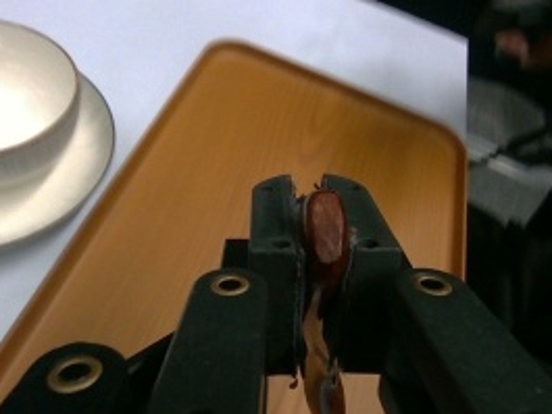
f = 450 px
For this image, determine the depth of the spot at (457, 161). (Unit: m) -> around 0.430 meters
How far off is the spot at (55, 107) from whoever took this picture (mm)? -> around 277 millimeters
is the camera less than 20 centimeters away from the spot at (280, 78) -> no
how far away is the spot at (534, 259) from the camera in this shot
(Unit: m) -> around 0.390 meters
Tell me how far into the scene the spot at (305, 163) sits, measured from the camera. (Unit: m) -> around 0.384 meters
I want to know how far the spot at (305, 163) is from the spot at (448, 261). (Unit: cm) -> around 14.0 centimeters
